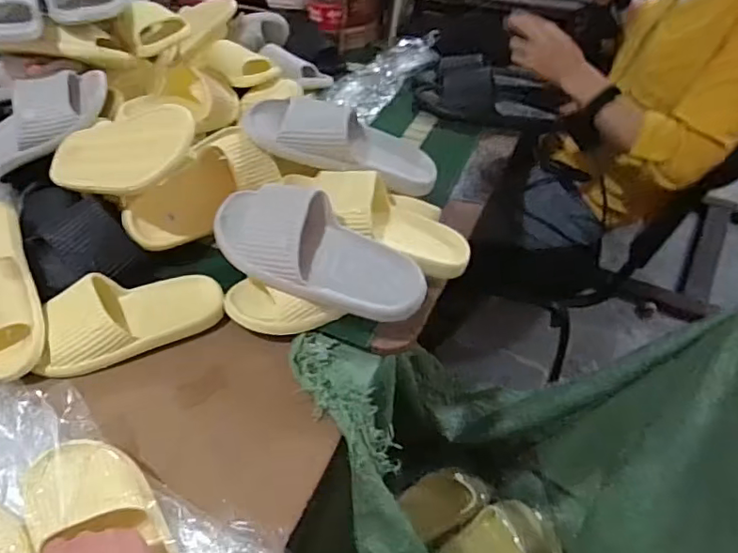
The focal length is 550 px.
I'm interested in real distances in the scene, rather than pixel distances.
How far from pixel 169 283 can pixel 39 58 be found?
1.603 ft

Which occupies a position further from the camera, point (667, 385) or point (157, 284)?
point (667, 385)

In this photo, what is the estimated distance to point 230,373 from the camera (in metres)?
0.629

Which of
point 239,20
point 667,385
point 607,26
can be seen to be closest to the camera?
point 667,385

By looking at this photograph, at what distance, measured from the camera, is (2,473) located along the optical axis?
459mm

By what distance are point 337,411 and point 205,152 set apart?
14.42 inches

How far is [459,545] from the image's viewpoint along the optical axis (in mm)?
950

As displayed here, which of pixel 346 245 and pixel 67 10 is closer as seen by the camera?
pixel 346 245

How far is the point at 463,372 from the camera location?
173.2cm

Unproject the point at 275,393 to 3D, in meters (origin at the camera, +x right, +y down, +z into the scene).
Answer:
(-0.110, 0.136, 0.619)

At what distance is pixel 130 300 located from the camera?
2.190 ft

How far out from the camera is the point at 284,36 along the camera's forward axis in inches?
47.09

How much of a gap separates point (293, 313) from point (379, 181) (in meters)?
0.212

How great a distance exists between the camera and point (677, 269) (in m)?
2.336

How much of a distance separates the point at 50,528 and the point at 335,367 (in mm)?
339

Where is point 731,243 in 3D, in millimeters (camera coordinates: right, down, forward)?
(1270, -103, 2341)

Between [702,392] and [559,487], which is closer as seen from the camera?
[702,392]

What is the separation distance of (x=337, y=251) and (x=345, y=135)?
0.161 metres

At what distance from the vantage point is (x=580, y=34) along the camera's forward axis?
1.429 m

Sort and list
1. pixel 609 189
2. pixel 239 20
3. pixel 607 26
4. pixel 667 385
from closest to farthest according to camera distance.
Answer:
pixel 667 385, pixel 239 20, pixel 609 189, pixel 607 26

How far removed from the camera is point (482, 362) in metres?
1.702

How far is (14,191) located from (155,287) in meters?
0.300

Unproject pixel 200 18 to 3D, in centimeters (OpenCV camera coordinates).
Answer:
(-34.1, -50.9, 108.9)
